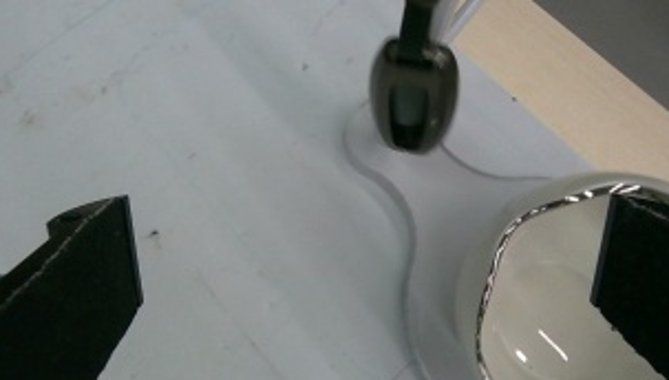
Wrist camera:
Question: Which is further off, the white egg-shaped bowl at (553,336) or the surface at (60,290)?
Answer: The white egg-shaped bowl at (553,336).

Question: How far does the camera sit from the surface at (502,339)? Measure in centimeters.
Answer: 27.8 cm.

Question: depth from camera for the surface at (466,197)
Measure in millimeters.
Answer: 308 mm.

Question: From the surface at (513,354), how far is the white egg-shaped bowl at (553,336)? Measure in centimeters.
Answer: 2.7 cm.

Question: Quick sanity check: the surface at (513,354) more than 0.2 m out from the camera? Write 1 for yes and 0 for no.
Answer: 1

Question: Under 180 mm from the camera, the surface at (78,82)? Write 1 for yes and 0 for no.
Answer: 0

